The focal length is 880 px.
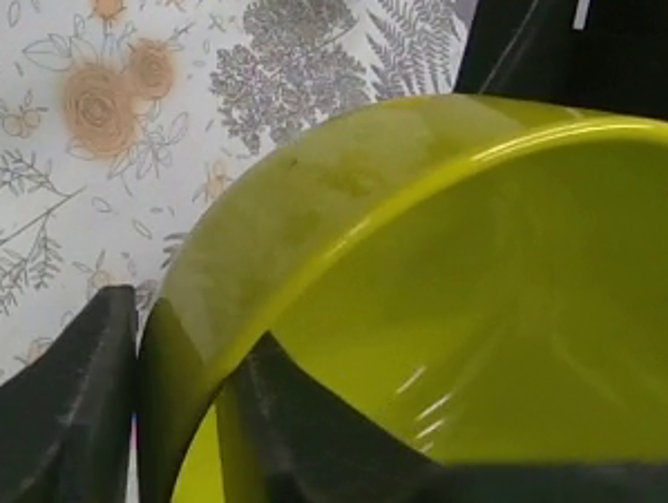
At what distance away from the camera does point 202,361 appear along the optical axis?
109mm

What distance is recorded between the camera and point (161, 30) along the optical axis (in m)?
0.421

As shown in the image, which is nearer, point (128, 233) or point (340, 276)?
point (340, 276)

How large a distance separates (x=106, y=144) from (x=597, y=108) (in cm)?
22.8

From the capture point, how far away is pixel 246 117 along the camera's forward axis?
1.518 ft

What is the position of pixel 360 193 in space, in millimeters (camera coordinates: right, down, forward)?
(3, -7, 112)

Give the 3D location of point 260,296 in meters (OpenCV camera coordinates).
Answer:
(-0.009, 0.005, 0.107)

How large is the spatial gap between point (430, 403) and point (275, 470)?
120mm

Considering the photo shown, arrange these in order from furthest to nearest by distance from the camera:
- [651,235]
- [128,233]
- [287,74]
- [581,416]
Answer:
1. [287,74]
2. [128,233]
3. [581,416]
4. [651,235]

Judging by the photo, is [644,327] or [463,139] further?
[644,327]

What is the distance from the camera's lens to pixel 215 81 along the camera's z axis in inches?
17.59

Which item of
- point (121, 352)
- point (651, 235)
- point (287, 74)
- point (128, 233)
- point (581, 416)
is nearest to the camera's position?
point (121, 352)

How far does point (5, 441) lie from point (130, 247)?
0.313m

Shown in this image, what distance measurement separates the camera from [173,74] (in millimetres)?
422

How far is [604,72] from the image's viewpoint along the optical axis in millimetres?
225

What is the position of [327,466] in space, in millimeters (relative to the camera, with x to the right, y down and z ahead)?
(-1, 19, 79)

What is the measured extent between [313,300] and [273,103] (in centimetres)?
32.6

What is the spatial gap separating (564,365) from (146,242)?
249mm

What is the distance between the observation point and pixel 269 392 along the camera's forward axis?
0.099 meters

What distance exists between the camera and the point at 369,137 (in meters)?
0.125

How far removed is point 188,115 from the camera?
0.428 meters

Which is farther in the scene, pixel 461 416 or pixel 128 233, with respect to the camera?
pixel 128 233

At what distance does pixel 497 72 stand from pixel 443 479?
0.168 meters
